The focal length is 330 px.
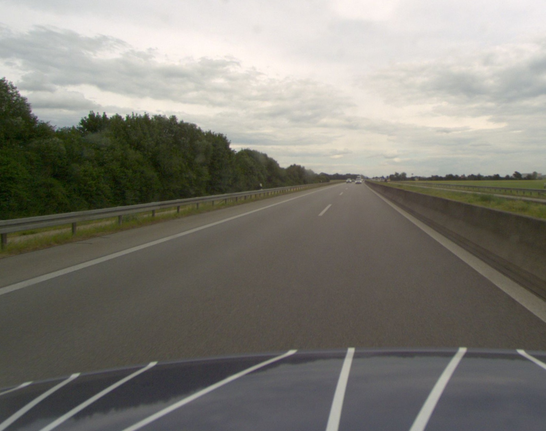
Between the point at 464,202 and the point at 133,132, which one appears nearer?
the point at 464,202

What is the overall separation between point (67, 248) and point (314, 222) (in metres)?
7.30

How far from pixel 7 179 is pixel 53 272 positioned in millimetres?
33016

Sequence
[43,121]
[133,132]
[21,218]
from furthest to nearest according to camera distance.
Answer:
[133,132] > [43,121] > [21,218]

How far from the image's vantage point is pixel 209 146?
2659 inches

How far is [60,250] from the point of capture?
10.3 meters

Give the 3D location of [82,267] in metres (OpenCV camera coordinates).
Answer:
(-3.74, 1.01, 8.13)

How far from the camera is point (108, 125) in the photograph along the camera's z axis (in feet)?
180

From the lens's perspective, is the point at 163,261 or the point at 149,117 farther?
the point at 149,117

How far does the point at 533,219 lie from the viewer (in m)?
5.33

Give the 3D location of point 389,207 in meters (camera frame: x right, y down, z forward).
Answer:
(6.33, -0.38, 16.87)

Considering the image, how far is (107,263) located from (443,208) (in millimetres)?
8632

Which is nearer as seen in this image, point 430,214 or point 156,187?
point 430,214

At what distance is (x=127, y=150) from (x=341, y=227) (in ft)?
161

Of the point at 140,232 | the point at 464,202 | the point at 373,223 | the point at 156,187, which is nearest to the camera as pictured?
the point at 464,202

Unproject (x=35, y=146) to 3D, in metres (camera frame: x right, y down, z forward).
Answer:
(-24.71, -7.87, 42.58)

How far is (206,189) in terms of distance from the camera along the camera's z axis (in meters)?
70.0

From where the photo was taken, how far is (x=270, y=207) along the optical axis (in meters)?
20.4

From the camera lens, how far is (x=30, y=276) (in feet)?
24.9

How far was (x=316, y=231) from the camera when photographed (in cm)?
1062

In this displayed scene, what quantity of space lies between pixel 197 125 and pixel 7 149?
3052cm

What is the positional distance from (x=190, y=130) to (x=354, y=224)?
57287 mm

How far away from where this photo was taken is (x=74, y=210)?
42.6 m
